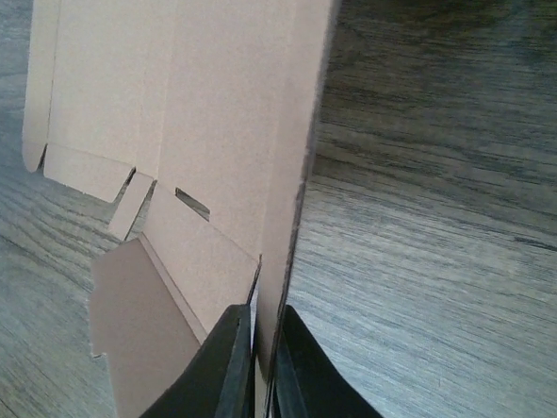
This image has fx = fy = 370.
What distance lies between the paper box at [174, 76] and the tips of the gripper?
Answer:
19 cm
